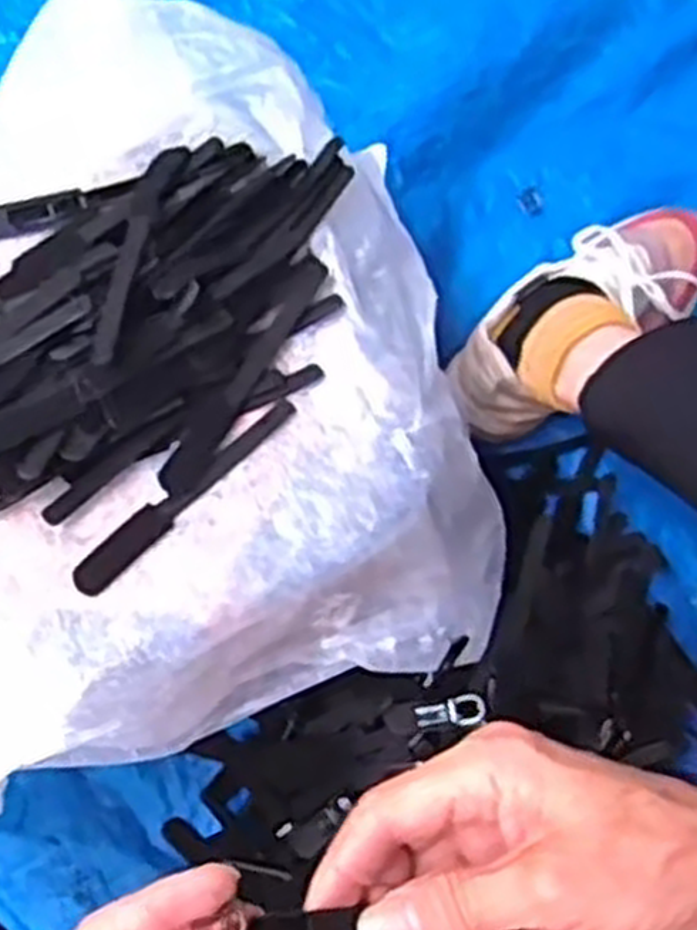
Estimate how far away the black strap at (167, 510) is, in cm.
57.8
